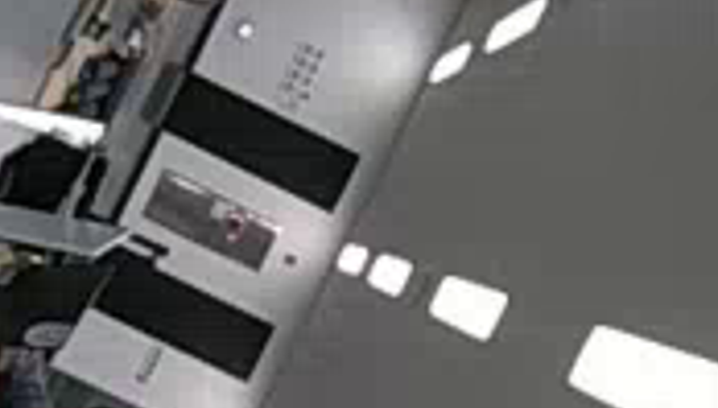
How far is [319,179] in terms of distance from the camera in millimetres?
9372

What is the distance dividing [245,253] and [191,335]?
3.476ft

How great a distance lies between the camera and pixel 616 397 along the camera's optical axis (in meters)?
3.403

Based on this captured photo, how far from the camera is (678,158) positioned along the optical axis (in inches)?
153.21

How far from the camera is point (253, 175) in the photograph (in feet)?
30.537

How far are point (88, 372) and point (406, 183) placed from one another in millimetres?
3965

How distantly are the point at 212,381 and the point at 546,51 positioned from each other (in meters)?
5.047

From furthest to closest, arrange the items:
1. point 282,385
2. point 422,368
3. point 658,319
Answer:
1. point 282,385
2. point 422,368
3. point 658,319

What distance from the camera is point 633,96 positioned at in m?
4.586

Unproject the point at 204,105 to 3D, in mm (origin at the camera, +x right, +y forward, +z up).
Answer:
(-1625, 9244, 1025)

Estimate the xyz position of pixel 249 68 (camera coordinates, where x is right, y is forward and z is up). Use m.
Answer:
(-1.153, 9.278, 1.398)

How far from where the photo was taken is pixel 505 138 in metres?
6.237

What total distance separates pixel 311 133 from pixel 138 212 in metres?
1.985

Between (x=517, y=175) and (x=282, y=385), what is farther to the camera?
(x=282, y=385)

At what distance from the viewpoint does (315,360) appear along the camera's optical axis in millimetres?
8368

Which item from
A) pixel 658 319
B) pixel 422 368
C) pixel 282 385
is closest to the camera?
pixel 658 319

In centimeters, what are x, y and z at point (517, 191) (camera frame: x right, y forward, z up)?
(91.3, 549.6, 6.3)

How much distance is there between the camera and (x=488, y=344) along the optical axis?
474.9 centimetres

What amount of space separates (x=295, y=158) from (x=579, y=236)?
5.275 metres

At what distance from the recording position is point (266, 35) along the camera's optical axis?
9291 millimetres

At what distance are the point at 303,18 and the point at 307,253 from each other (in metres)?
2.419

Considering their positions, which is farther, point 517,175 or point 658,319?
point 517,175
